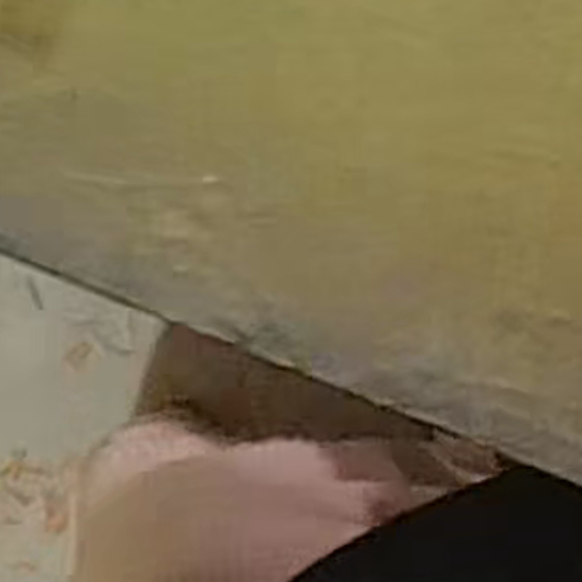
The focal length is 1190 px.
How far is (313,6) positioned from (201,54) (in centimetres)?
2.2

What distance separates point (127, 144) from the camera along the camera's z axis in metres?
0.209

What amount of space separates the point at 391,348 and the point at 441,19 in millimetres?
61

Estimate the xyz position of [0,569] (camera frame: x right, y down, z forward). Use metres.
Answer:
(-0.212, 0.203, 0.910)

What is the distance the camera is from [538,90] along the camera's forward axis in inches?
8.46

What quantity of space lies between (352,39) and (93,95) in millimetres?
47

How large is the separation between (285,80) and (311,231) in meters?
0.027

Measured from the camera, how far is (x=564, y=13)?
21.5 cm

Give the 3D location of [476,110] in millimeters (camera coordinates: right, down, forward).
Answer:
(34, -33, 215)

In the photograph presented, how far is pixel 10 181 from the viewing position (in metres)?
0.208

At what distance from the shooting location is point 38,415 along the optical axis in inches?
35.76

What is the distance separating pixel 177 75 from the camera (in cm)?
21.0

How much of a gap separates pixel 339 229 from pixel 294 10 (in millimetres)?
40

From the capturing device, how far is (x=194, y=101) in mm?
210

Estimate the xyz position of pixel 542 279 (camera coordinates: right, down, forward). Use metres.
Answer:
(0.046, -0.002, 0.217)

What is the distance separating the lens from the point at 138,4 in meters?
0.209

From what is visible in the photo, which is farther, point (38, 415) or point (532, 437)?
point (38, 415)

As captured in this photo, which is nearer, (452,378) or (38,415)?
(452,378)

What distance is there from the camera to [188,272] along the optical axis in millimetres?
210

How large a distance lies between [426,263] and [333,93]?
3.5 centimetres

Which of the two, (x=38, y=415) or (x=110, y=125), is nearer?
(x=110, y=125)
